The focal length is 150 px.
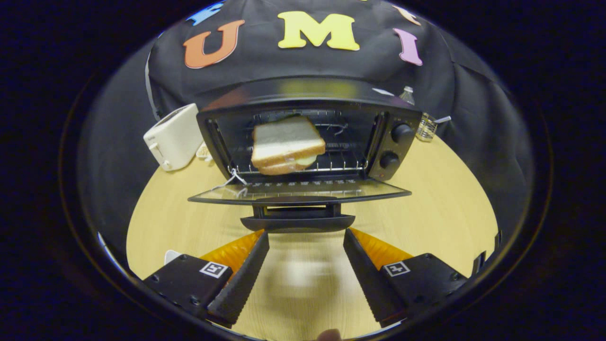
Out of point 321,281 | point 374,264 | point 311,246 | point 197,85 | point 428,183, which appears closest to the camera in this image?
point 374,264

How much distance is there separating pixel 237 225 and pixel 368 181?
258 mm

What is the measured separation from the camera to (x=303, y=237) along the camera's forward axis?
21.8 cm

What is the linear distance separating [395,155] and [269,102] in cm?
21.6

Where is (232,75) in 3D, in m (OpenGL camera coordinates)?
(-0.332, 0.497, -0.474)

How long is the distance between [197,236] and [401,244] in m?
0.354

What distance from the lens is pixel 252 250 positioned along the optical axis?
3.94 inches

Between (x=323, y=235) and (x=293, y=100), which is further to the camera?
(x=323, y=235)

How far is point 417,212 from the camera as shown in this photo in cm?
23.3

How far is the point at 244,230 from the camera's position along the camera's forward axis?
0.219 metres

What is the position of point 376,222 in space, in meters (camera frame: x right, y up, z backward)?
(0.119, -0.098, -0.230)

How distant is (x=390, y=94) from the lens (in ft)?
0.718

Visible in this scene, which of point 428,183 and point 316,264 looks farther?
point 428,183

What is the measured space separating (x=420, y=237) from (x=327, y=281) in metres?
0.183

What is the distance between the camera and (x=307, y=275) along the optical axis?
0.539 feet

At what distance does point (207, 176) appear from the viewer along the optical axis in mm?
313

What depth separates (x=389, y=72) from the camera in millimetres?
505

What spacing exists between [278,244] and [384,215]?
189mm

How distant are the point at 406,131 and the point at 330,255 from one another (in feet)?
0.775

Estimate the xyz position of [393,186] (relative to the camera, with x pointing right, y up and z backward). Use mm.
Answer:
(179, -33, -281)

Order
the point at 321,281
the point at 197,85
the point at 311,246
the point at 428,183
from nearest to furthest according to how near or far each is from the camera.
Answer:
the point at 321,281
the point at 311,246
the point at 428,183
the point at 197,85

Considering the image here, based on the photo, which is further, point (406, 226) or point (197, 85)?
point (197, 85)

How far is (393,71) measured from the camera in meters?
0.497
